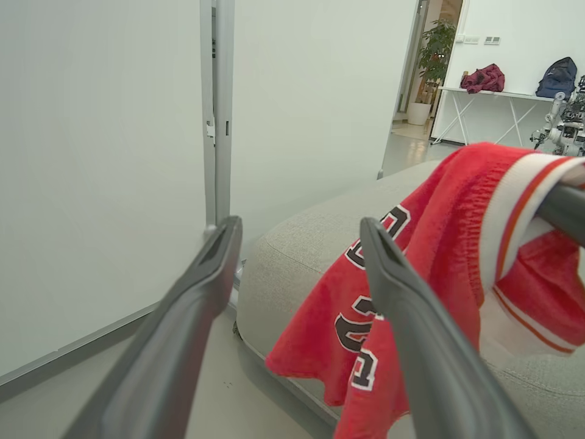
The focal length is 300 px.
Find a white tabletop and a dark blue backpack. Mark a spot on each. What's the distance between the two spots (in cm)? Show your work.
White tabletop: pixel (514, 95), depth ≈ 312.6 cm
Dark blue backpack: pixel (559, 78), depth ≈ 288.3 cm
Difference in the image plane ≈ 32.2 cm
Depth difference = 312.6 − 288.3 = 24.3 cm
Total distance = √(difference in the image plane² + depth difference²) = √(32.2² + 24.3²) = 40.3 cm
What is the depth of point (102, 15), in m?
0.460
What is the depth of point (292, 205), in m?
1.038
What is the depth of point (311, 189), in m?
1.098
